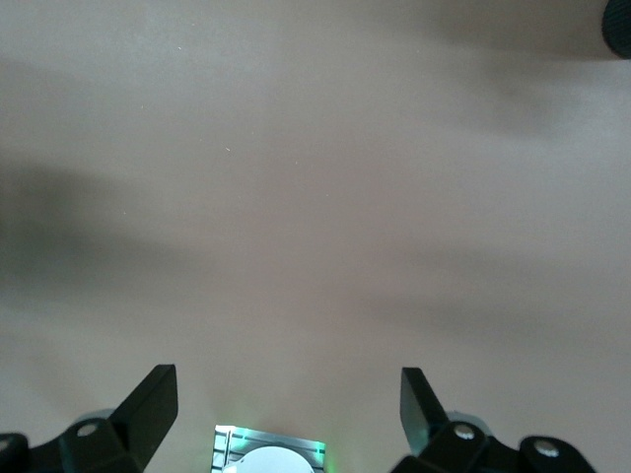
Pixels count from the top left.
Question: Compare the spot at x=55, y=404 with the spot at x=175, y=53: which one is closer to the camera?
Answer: The spot at x=175, y=53

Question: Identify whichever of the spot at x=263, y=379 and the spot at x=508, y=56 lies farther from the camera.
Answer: The spot at x=263, y=379

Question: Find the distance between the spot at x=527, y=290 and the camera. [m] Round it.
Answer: Approximately 0.58 metres

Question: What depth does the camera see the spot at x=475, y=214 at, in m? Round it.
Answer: Approximately 0.55 metres

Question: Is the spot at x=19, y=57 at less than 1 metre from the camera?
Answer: Yes

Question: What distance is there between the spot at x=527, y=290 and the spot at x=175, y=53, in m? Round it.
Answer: Approximately 0.61 metres

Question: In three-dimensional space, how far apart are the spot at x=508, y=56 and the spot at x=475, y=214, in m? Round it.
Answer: Approximately 0.21 metres

